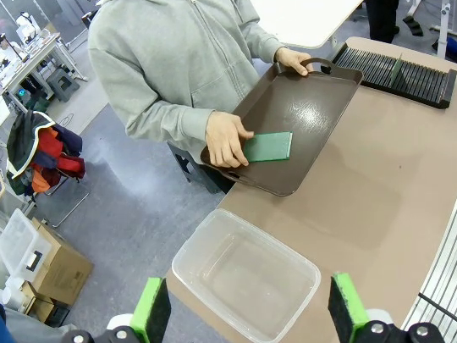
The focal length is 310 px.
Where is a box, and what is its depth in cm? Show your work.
Location: (249, 277)
Edge pixels: (216, 315), (272, 237)
Size in the image = sqrt((272 - 216)**2 + (315 - 237)**2) = 96 px
Actual size ~ 21.7 cm
Depth = focal length * actual size / size in the image = 310 * 21.7 / 96 = 70.1 cm
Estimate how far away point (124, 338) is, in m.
0.096
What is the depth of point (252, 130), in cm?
77.8
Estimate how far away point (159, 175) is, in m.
2.297
